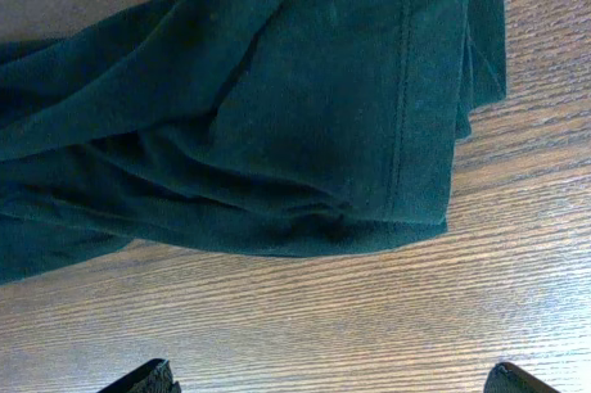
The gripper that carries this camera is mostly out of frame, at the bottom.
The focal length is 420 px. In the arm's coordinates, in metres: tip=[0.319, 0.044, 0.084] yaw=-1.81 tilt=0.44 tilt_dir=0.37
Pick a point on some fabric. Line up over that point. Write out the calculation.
Fabric: pixel (239, 126)
Going straight down, the gripper lands at: (384, 293)
Offset right in the picture ≈ -0.062 m
Offset up in the picture ≈ 0.073 m
Picture right, in the arm's axes = (cos(yaw), sin(yaw)) = (cos(-1.81), sin(-1.81)) = (-0.237, -0.972)
Picture up, in the arm's axes = (-sin(yaw), cos(yaw)) = (0.972, -0.237)
Move = offset right · picture right + offset up · picture up = -0.062 · (-0.237, -0.972) + 0.073 · (0.972, -0.237) = (0.086, 0.043) m
Target = tip + move = (0.319, 0.044) + (0.086, 0.043) = (0.405, 0.087) m
Distance to move = √(0.086² + 0.043²) = 0.096 m
Lined up before moving (within 0.02 m)? 0.096 ≥ 0.02, so no
